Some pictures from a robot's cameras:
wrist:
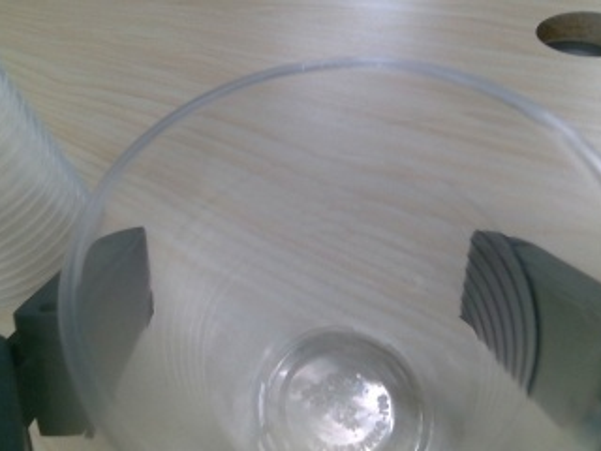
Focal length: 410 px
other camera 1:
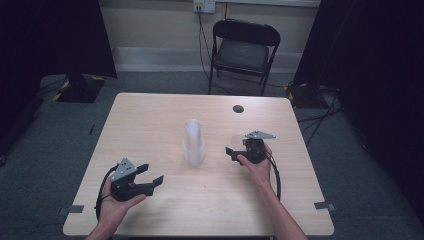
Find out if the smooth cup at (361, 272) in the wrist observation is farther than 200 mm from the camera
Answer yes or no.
no
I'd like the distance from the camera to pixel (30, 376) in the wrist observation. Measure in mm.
62
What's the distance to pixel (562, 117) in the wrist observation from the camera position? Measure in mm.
195
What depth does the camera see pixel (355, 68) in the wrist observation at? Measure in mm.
235
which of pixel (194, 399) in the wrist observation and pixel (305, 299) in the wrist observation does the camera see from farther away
pixel (305, 299) in the wrist observation
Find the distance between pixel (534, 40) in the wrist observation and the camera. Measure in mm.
239
